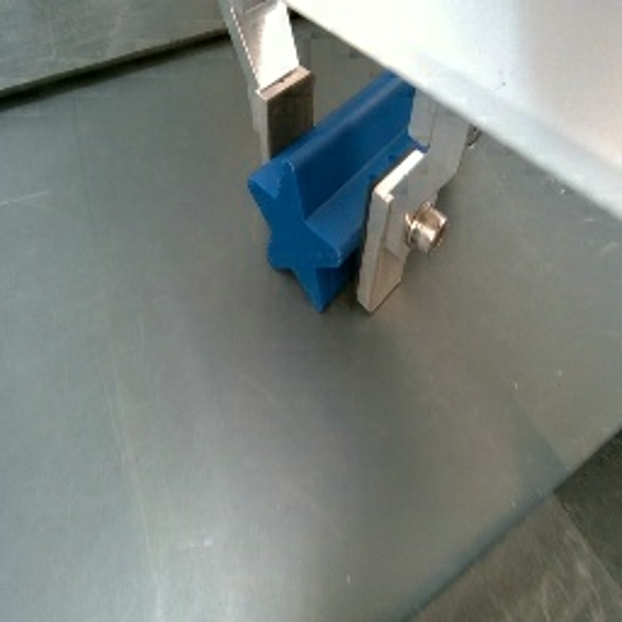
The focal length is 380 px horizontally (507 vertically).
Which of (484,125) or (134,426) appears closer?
(484,125)

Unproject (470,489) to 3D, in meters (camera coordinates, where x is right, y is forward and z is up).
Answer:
(0.047, 0.107, -0.037)

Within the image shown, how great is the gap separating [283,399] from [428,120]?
74 millimetres

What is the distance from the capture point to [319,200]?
5.10 inches

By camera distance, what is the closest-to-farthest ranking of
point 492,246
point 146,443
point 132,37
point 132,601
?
point 132,601 → point 146,443 → point 492,246 → point 132,37

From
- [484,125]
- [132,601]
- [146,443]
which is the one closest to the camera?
[484,125]

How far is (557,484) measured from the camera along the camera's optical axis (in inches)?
4.23

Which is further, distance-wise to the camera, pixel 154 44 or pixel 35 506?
pixel 154 44

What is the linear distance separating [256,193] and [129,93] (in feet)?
0.417

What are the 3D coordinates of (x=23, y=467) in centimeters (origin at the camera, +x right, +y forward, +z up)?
(-8.4, 11.2, -3.4)

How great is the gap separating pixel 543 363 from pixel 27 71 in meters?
0.271

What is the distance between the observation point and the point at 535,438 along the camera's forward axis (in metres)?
0.114

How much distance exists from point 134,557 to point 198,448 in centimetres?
2.7

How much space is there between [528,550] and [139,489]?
0.104m

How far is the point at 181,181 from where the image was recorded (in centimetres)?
17.7

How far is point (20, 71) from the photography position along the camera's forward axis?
207 mm

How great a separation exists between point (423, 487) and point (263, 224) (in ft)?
0.325

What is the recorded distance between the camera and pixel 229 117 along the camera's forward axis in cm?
20.3

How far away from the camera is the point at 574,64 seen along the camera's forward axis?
0.179 feet

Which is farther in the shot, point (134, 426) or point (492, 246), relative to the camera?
point (492, 246)

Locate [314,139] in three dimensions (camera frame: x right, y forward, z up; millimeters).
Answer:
(4, 125, 43)

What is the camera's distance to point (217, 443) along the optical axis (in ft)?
0.378

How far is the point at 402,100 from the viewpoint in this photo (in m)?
0.148
